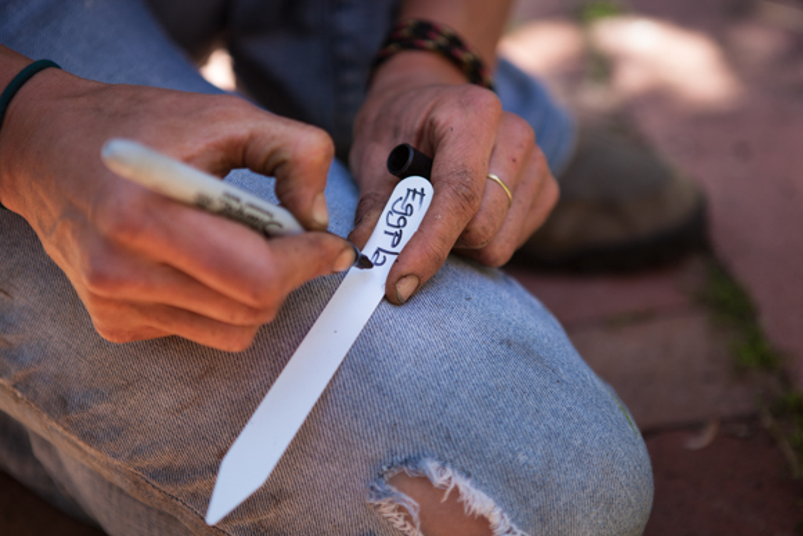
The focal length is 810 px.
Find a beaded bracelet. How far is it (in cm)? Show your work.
Location: (435, 45)
Edges: (389, 33), (489, 71)
Size in pixels = sqrt((489 - 389)^2 + (71 - 33)^2) = 107 px
Real size: about 6.0 cm
Depth = focal length * real size / size in pixels = 810 * 6.0 / 107 = 45.4 cm
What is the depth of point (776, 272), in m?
0.576
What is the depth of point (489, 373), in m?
0.336
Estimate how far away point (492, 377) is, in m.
0.336
